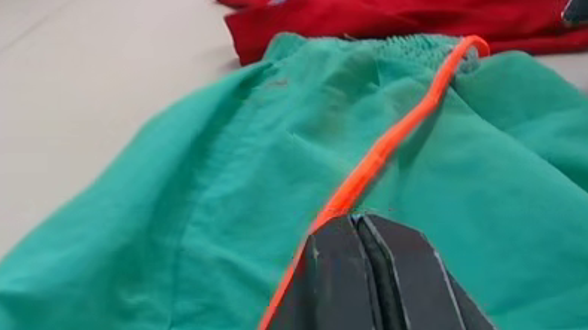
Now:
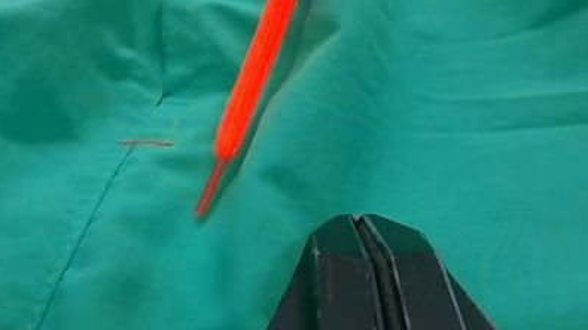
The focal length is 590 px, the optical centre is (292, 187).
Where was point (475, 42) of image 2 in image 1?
hidden
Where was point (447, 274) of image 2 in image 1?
on the gripper
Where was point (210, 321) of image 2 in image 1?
out of view
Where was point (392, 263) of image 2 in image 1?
on the gripper
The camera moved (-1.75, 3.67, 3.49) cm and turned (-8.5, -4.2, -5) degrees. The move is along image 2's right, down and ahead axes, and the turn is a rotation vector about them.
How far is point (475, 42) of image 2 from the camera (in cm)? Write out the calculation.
Same point in image 1: hidden, so can't triangulate
Depth by eye ≈ 12.4 cm
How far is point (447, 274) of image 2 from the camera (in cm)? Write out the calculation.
Same point in image 1: it moves with the camera, so can't triangulate
Depth by eye ≈ 7.3 cm
